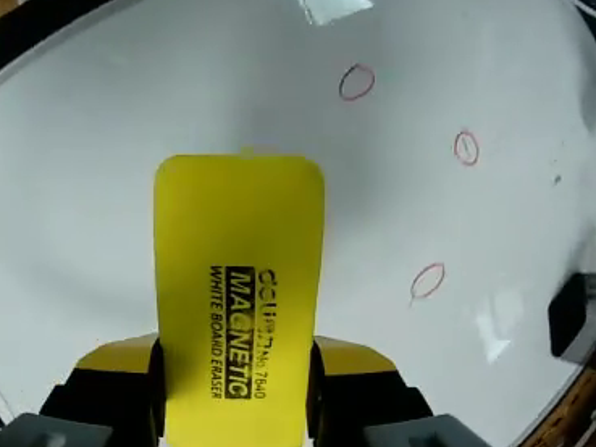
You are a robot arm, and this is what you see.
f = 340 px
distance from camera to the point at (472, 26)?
26.8 centimeters

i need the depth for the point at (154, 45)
20.7 centimeters

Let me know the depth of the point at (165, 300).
9.3 centimeters

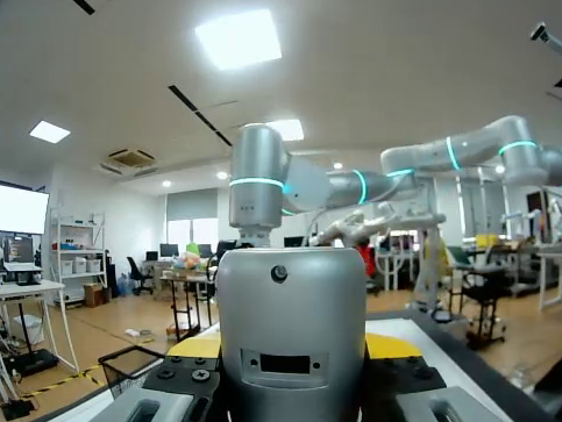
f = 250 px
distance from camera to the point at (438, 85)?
206.0 centimeters

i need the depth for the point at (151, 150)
364.8 centimeters

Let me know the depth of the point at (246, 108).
280.8 centimeters

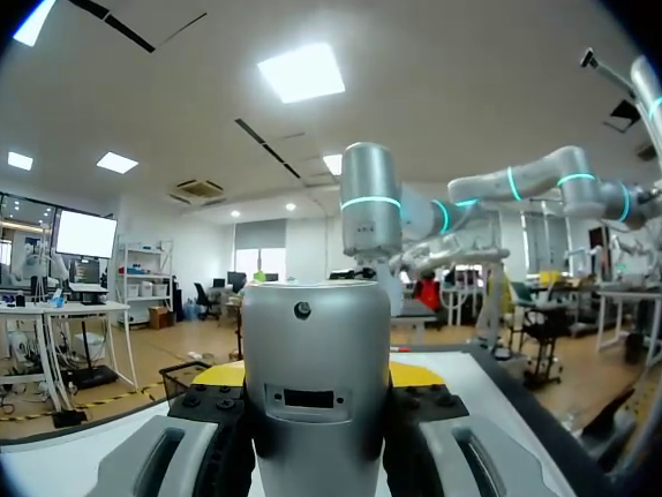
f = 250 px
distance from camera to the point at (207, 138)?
245.6 centimeters

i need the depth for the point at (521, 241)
457.2 centimeters

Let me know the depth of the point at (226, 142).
261.3 centimeters

